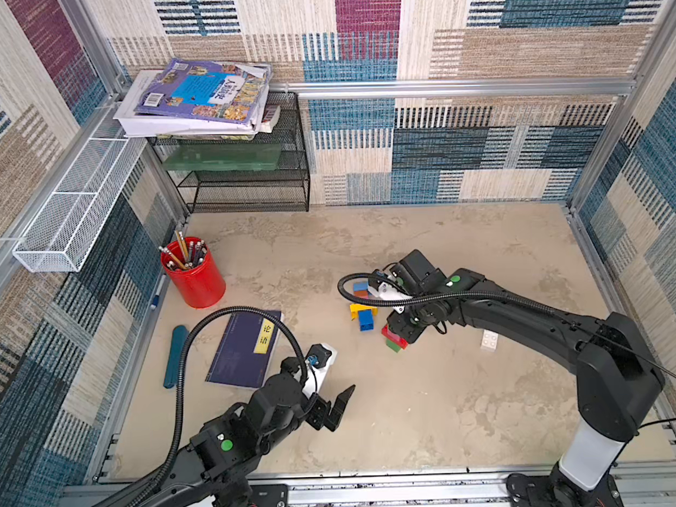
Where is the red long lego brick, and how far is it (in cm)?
(404, 344), 92.4 cm
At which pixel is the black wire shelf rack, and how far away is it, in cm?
(266, 172), 117.5 cm
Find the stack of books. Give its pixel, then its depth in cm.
(185, 100), 80.6 cm
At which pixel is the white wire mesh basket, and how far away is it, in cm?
(70, 222), 73.7 cm
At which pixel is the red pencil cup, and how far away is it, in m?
(187, 260), 0.970 m
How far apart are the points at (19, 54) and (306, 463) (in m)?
0.884
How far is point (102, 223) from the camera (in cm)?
73.7
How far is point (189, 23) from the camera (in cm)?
84.8
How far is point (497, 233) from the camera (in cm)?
118.6
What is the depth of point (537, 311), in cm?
54.7
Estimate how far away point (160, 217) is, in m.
1.162
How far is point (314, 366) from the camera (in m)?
0.664
